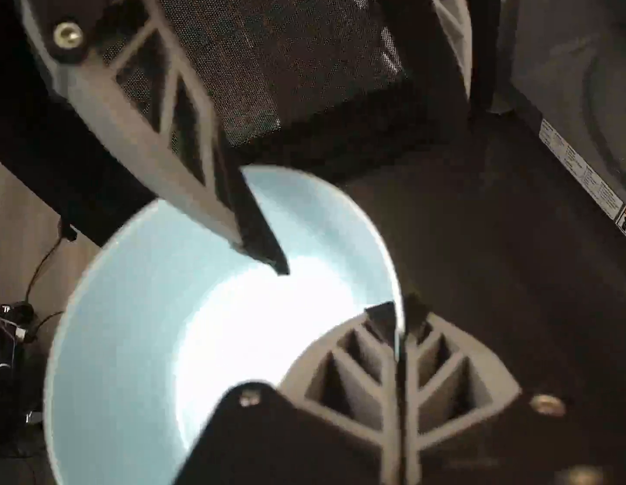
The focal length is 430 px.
Is the surface at <188, 365> more remote from the camera than the surface at <313, 98>? nope
Estimate depth: the surface at <589, 360>. (Unit: cm) 28.9 cm, roughly.
Depth reading at the surface at <160, 176>? (Unit: cm) 9.4 cm, roughly.
How far away from the viewer does the surface at <210, 437> sit? (Unit: cm) About 7.2 cm from the camera.
